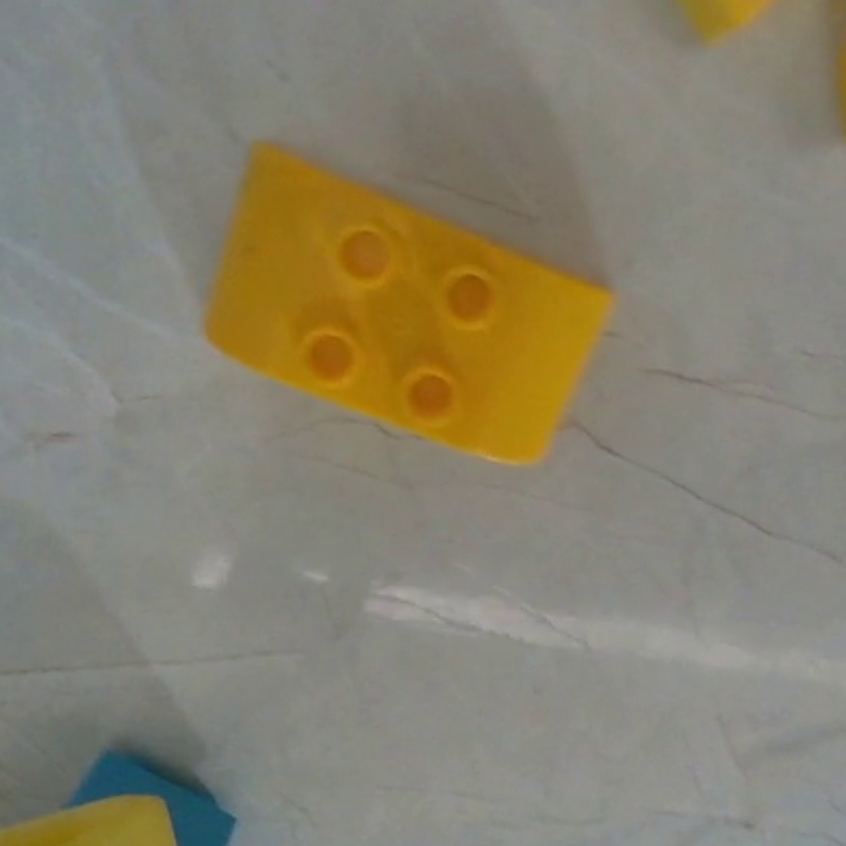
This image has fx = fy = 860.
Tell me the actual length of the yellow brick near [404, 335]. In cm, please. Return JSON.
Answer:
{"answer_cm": 6.0}
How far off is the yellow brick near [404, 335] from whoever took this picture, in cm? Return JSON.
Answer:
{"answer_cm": 12.9}
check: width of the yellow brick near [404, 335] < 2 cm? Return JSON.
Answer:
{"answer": false}
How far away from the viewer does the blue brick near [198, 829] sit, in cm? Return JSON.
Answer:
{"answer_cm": 17.3}
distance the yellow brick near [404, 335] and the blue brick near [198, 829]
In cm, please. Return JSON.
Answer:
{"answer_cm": 11.2}
